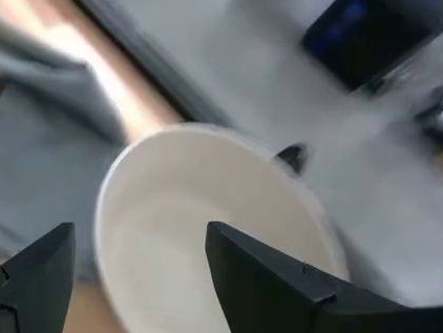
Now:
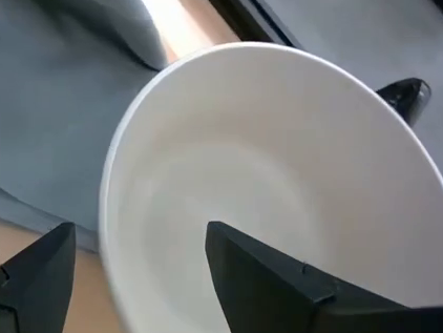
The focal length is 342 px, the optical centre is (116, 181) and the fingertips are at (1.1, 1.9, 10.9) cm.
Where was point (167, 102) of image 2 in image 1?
[132, 168]
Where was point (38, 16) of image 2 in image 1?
[32, 108]
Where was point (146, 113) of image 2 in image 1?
[120, 175]
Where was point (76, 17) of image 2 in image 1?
[60, 109]
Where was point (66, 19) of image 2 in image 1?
[53, 110]
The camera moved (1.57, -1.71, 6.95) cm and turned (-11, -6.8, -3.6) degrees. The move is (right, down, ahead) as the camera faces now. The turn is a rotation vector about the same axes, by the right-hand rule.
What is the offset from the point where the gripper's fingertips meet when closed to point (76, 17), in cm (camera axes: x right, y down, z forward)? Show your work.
Match in image 1: (60, 109)
Lens distortion: small
Without the rotation = (60, 109) rotated by (11, 6.8, 3.6) degrees = (106, 36)
Disparity in x = 106 - 76 = 30 px
Pixels from centre = 106 - 116 = -10 px
Depth = (focal length · move right - pixels from centre · move ahead) / disparity = (342 · 1.57 - (-10) · 6.95) / 30 = (536.94 - (-69.5)) / 30 = 606.44 / 30 = 20.2 cm
Right of the camera = (x - centre x) · depth / focal length = (76 - 116) · 20.2 / 342 = -2.4 cm
Down from the camera = (y - centre y) · depth / focal length = (17 - 181) · 20.2 / 342 = -9.7 cm
From the fingertips = (right, down, depth) - fingertips = (-2.4, -9.7, 20.2) - (1.1, 1.9, 10.9) = (-3.5, -11.6, 9.3) cm
If I closed now, would that point be between the fingertips? no
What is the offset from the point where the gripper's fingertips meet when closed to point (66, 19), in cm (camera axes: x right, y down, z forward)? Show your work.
Match in image 1: (53, 110)
Lens distortion: small
Without the rotation = (53, 110) rotated by (11, 6.8, 3.6) degrees = (99, 37)
Disparity in x = 99 - 66 = 33 px
Pixels from centre = 99 - 116 = -17 px
Depth = (focal length · move right - pixels from centre · move ahead) / disparity = (342 · 1.57 - (-17) · 6.95) / 33 = (536.94 - (-118.15)) / 33 = 655.09 / 33 = 19.9 cm
Right of the camera = (x - centre x) · depth / focal length = (66 - 116) · 19.9 / 342 = -2.9 cm
Down from the camera = (y - centre y) · depth / focal length = (19 - 181) · 19.9 / 342 = -9.4 cm
From the fingertips = (right, down, depth) - fingertips = (-2.9, -9.4, 19.9) - (1.1, 1.9, 10.9) = (-4.0, -11.3, 9.0) cm
If I closed now, would that point be between the fingertips? no
